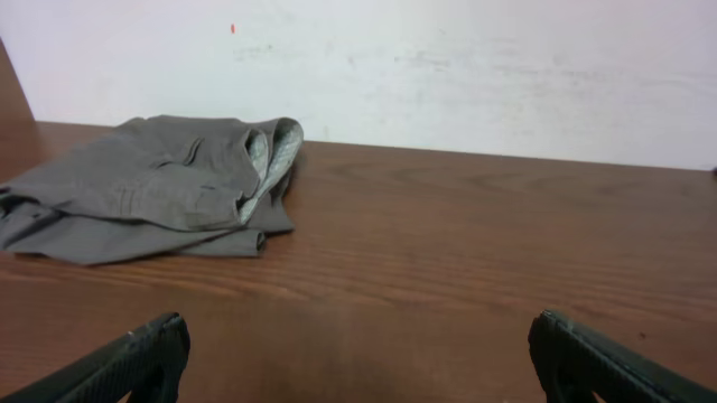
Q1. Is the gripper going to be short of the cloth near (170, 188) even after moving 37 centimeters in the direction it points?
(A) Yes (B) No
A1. B

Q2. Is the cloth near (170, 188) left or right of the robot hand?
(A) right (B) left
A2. B

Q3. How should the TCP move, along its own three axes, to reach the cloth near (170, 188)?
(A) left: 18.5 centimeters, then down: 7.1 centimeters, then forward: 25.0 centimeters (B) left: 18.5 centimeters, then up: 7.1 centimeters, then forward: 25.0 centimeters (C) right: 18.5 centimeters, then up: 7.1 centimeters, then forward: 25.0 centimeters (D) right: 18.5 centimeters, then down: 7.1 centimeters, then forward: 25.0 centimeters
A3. A

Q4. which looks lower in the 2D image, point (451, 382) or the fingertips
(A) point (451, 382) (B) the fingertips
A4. A

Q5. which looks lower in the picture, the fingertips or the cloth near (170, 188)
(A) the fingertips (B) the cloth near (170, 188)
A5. A

